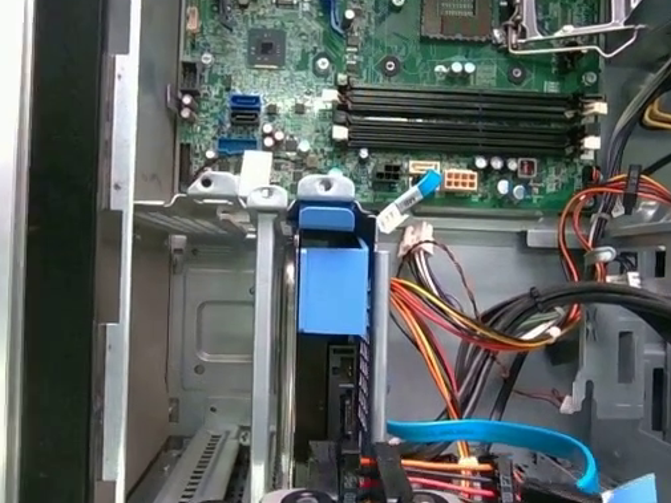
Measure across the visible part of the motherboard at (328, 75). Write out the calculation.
True size ≈ 24.6 cm
Edges: (180, 75), (599, 75)
Apparent size = 599 - 180 = 419 px
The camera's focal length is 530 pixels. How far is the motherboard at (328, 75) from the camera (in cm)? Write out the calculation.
Depth = focal length × true size / apparent size = 530 × 24.6 / 419 = 31.1 cm
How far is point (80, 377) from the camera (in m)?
0.142
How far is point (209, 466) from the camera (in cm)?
24.4
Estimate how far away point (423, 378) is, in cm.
31.7
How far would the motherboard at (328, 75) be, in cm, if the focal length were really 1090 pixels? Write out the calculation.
Depth = focal length × true size / apparent size = 1090 × 24.6 / 419 = 64.0 cm
